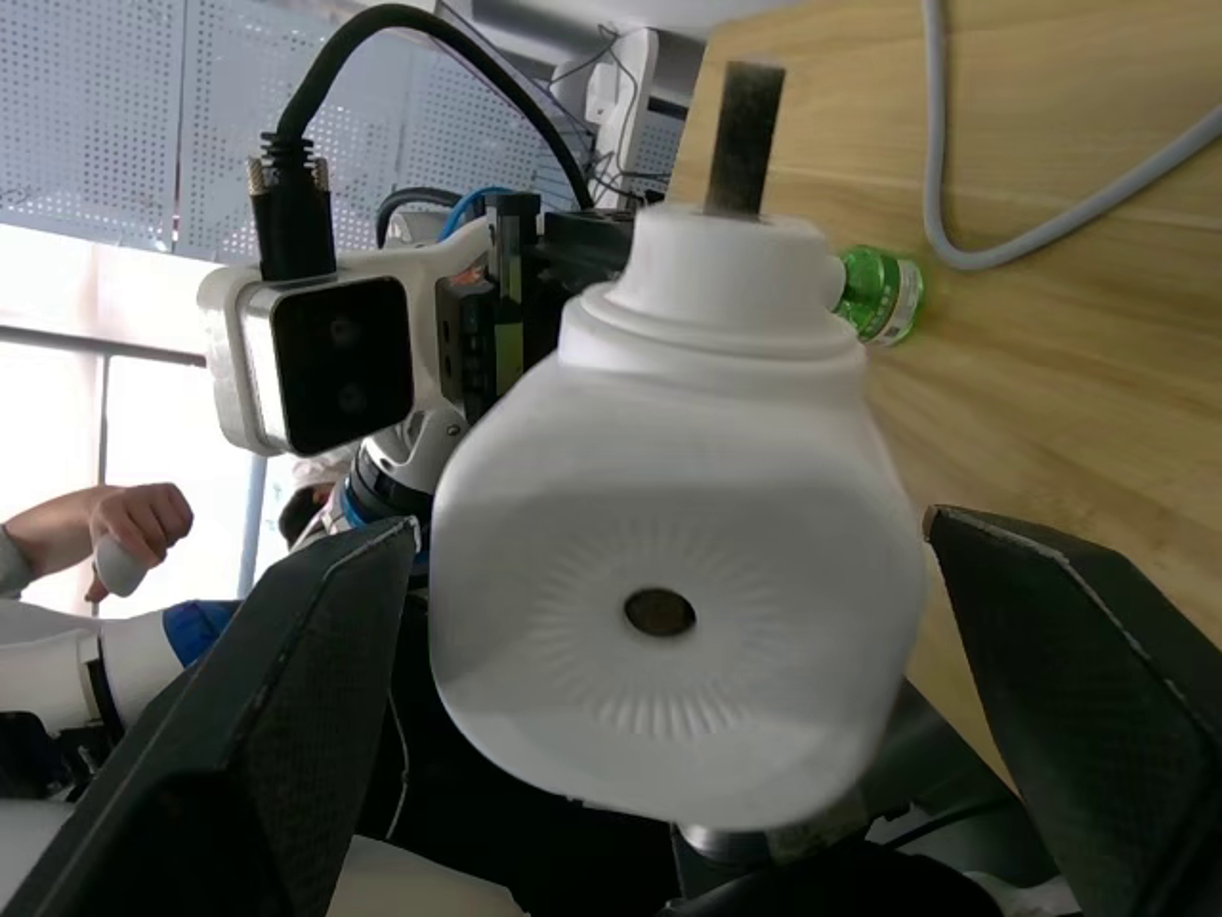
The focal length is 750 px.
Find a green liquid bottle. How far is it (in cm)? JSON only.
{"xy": [881, 304], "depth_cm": 34.6}
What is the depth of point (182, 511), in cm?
75.0
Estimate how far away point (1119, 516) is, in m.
0.255
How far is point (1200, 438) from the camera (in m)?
0.234
